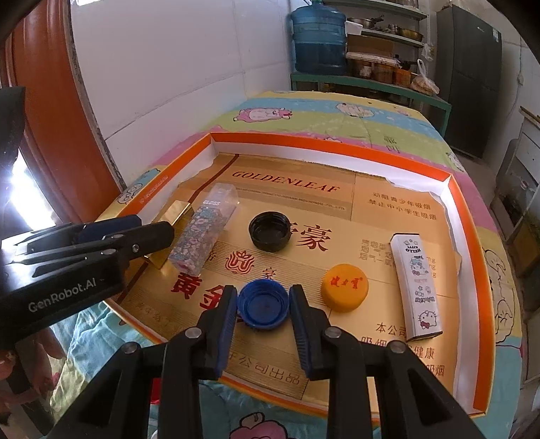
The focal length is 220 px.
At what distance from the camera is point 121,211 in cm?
16.3

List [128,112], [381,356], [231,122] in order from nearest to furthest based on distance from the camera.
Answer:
[381,356] < [128,112] < [231,122]

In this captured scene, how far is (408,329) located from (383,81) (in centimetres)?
113.4

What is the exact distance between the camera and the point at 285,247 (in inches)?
6.26

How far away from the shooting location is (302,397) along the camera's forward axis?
87 millimetres

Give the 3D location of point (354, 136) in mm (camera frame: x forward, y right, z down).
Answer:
(309, 134, -134)

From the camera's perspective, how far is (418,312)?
0.333 ft

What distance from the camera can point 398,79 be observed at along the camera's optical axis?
76.4 centimetres

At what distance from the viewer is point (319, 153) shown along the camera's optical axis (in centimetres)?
23.1

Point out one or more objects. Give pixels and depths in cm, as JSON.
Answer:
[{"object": "orange cap", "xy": [344, 288], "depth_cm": 12.0}, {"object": "white cartoon-printed box", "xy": [415, 289], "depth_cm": 11.2}, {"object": "black cap", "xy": [270, 232], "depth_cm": 16.3}, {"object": "blue cap", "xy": [263, 308], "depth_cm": 12.2}]

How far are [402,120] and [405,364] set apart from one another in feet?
1.66

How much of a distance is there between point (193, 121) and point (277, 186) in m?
0.28

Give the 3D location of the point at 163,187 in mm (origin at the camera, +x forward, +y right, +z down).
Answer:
(208, -112, -36)

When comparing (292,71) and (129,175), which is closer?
(129,175)

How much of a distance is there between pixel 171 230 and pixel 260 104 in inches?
17.66

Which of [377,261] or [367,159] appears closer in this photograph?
[377,261]

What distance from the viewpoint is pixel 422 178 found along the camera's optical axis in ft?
0.63

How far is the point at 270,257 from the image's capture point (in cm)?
15.4
